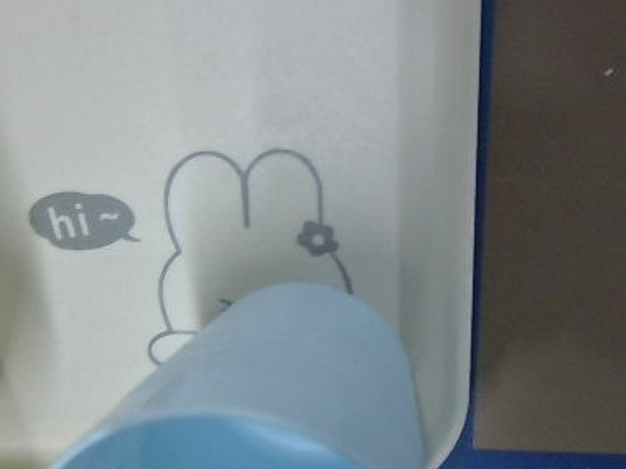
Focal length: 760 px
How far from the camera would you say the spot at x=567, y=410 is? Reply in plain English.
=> 211mm, roughly.
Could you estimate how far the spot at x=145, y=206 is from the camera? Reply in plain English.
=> About 207mm.
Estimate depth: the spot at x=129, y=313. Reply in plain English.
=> It's about 217mm away.
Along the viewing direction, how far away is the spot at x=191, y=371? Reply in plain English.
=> Its depth is about 150mm.
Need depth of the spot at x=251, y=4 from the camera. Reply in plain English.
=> It's roughly 189mm from the lens.
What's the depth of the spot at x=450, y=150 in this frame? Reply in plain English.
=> Roughly 191mm.
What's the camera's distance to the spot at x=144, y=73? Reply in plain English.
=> Looks like 197mm.
